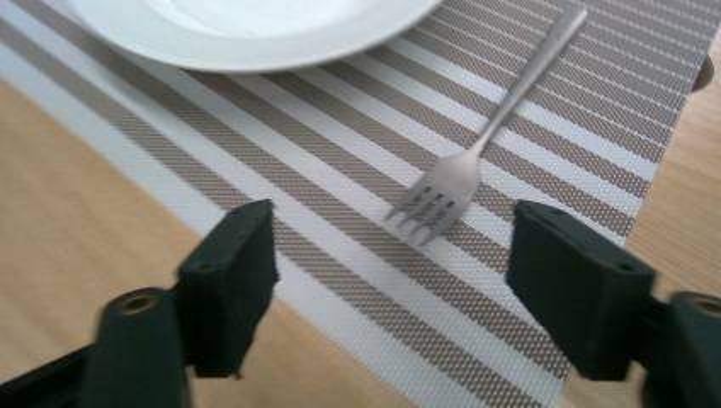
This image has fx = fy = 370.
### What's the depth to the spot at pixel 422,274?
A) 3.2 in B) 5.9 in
B

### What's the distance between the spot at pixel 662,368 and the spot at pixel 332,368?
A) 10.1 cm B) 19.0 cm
A

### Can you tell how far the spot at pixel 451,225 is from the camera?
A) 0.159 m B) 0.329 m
A

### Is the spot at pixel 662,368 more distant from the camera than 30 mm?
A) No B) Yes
B

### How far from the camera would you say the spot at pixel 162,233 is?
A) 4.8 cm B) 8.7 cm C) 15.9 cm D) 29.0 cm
C

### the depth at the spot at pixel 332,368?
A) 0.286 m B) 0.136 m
B

